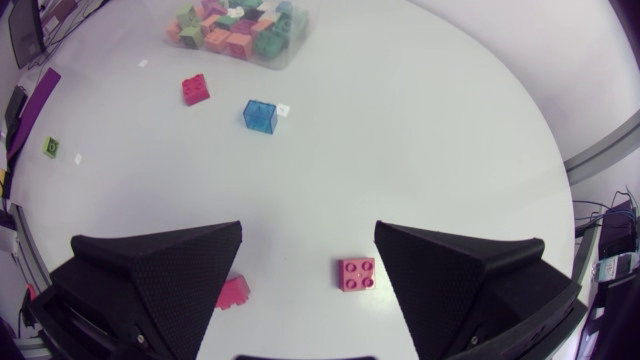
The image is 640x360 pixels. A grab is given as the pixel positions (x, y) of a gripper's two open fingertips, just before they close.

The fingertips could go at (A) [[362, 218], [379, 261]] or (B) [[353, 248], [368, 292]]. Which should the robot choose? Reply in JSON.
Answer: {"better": "B", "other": "slips"}

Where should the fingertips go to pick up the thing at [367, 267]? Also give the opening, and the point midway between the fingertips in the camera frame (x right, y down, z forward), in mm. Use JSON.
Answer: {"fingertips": [[328, 274], [379, 271]], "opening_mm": 53, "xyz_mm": [43, 104, 205]}

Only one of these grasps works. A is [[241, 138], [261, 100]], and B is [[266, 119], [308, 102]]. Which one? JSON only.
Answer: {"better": "A", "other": "finger_hits_object"}

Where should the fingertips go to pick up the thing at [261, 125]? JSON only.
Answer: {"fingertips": [[231, 139], [291, 105]]}

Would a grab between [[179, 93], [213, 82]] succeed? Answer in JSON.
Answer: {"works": true}

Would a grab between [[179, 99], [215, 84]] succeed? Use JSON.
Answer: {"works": true}

